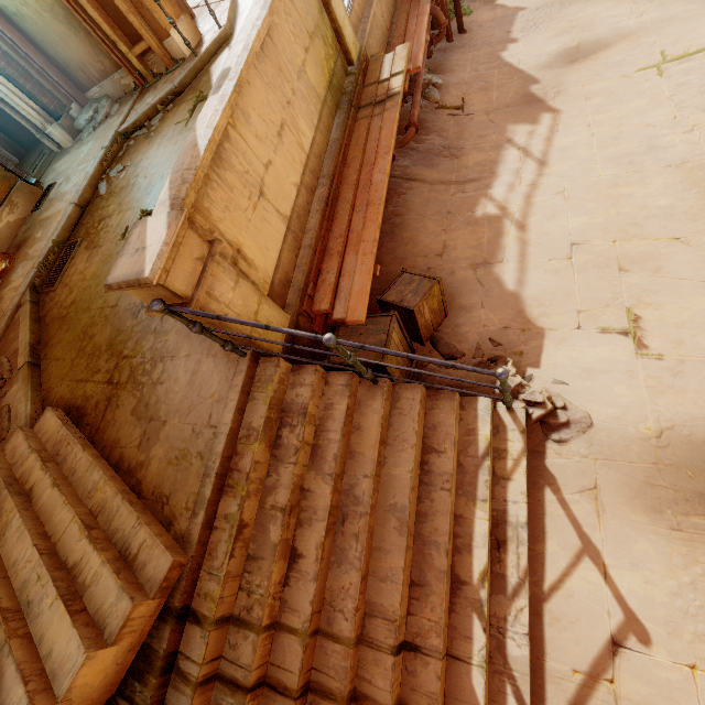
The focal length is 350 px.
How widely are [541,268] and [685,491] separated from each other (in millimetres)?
2798

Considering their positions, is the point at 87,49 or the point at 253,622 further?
the point at 87,49

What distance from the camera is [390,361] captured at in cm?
378

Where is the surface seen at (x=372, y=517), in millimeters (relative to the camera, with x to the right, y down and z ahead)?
(175, 1411, 3020)

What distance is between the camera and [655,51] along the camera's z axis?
20.7ft

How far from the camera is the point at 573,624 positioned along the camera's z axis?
2.80 m

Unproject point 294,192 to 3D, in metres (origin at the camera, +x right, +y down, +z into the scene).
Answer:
(-0.66, -1.83, 4.02)

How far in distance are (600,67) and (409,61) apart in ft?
12.4

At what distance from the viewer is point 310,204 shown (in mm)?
4285

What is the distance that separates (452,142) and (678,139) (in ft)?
11.1

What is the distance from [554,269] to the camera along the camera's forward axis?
4.50 meters

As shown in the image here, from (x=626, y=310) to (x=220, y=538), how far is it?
4703mm

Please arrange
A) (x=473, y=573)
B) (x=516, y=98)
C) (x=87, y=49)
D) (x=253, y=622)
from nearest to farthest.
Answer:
(x=253, y=622) → (x=473, y=573) → (x=516, y=98) → (x=87, y=49)

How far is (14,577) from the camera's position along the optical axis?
284 cm

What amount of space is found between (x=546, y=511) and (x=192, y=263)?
367cm

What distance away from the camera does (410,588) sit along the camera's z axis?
2924 millimetres

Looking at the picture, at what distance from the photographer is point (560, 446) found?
3.38 metres

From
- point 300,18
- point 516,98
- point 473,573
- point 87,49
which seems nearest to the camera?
point 473,573

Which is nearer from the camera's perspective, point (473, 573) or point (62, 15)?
point (473, 573)

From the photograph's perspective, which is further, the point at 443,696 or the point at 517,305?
the point at 517,305

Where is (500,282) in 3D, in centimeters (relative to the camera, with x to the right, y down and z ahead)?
(193, -91, 460)

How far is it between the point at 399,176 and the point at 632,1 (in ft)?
22.5

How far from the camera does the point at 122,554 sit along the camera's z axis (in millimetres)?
2820
